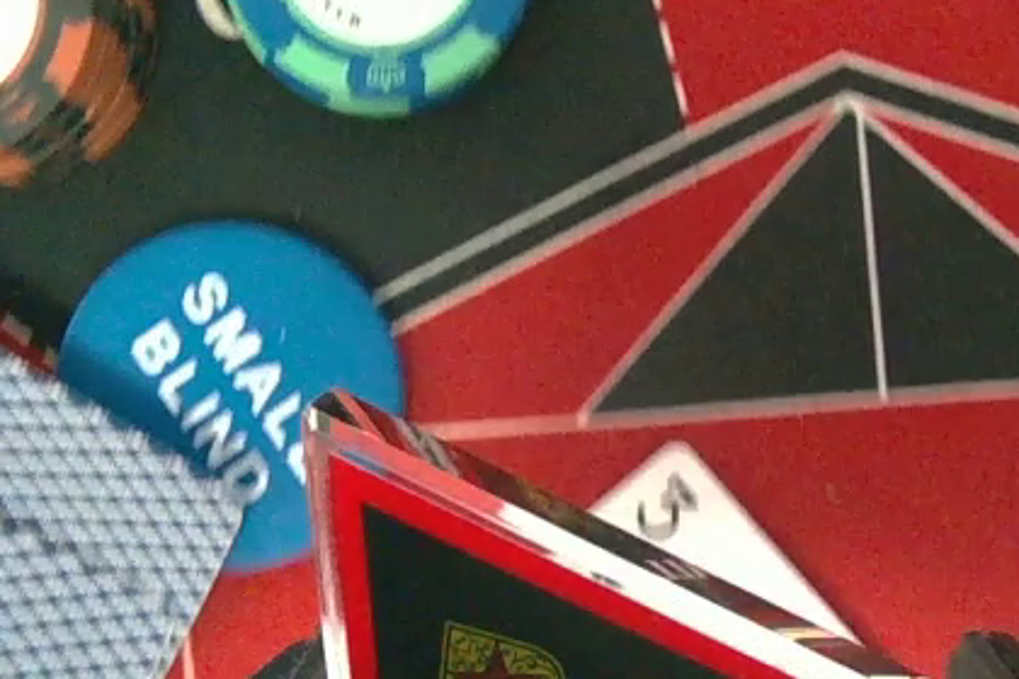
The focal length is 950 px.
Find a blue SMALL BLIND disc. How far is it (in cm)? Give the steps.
Pixel: (234, 367)
Opposite edges: (167, 445), (354, 280)
Size in pixels = √((354 - 167)² + (445 - 280)²) = 249 px
Actual size ≈ 3.5 cm
Distance from the camera = focal length × actual size / size in pixels = 950 × 3.5 / 249 = 13.4 cm
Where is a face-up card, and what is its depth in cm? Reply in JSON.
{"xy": [690, 500], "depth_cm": 13.4}
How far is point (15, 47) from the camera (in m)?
0.116
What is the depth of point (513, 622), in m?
0.081
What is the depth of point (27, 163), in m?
0.124
